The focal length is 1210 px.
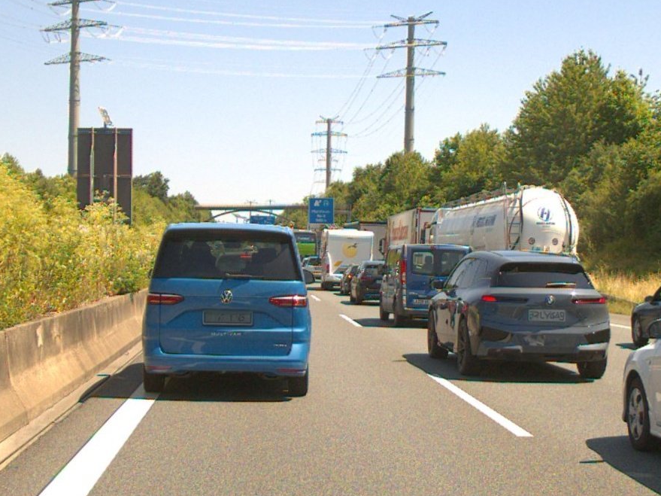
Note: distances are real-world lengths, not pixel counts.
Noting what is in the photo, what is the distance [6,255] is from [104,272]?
828 centimetres

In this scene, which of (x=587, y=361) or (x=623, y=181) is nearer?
(x=587, y=361)

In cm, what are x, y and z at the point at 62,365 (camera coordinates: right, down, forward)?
(-312, 130, 1405)

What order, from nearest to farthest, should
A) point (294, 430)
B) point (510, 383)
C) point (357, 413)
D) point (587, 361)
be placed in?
point (294, 430), point (357, 413), point (510, 383), point (587, 361)

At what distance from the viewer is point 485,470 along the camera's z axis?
9.01m

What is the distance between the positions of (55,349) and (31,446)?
12.9 feet

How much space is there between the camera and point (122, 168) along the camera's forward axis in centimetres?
2765

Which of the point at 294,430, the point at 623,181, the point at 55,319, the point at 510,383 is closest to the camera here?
the point at 294,430

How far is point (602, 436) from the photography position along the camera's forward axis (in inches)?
430

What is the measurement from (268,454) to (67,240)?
853cm

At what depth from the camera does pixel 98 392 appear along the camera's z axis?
14.1 m

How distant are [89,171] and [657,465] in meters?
20.1

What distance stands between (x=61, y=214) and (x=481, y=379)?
626 centimetres

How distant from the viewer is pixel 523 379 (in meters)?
16.1

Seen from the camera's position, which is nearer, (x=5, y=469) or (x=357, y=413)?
(x=5, y=469)

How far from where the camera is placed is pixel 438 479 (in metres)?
8.68

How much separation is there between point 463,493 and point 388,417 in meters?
3.89

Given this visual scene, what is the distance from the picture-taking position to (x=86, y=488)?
26.3ft

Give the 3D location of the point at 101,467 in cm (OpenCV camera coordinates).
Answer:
(-165, 150, 870)

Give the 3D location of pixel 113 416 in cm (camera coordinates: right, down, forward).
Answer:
(-206, 153, 1147)

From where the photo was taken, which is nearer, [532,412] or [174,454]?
[174,454]

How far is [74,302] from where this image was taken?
15.7 metres

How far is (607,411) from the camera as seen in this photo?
1284 cm
